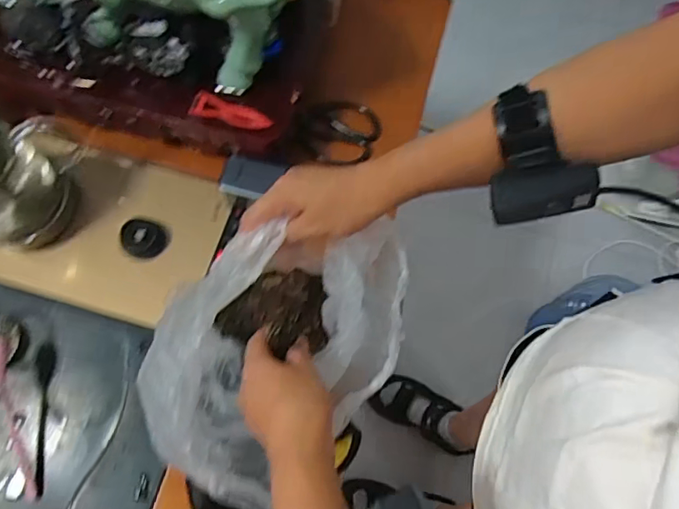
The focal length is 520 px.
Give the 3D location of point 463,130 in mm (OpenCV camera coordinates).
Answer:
(89, -89, 381)

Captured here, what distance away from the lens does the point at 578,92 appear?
1.192ft

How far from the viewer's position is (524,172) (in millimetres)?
372

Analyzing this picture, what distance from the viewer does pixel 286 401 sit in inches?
14.14

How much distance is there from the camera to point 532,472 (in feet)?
1.08

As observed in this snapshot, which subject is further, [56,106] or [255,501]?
[56,106]

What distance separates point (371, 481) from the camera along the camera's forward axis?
1.22 metres

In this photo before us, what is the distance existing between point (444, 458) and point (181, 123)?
3.272 ft

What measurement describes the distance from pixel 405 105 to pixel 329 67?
0.12m

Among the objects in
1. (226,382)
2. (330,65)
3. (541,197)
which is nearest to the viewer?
(541,197)

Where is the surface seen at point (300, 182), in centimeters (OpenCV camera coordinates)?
(-3.1, -5.7, 41.5)

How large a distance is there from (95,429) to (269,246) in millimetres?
331

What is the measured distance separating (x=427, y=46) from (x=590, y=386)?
61.4 cm

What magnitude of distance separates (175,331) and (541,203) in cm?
29.6

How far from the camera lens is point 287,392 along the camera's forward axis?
14.47 inches

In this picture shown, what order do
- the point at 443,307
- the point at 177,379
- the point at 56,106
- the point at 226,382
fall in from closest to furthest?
the point at 177,379 < the point at 226,382 < the point at 56,106 < the point at 443,307

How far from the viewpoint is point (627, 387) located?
292 millimetres

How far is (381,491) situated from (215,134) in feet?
3.13

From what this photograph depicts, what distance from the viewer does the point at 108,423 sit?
0.57 meters

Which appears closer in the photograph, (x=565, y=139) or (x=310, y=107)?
(x=565, y=139)

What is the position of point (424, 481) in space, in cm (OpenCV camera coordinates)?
(19.9, 53.4, 122.4)

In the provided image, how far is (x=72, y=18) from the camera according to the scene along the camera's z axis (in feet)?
1.81

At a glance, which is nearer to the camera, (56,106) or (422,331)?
(56,106)
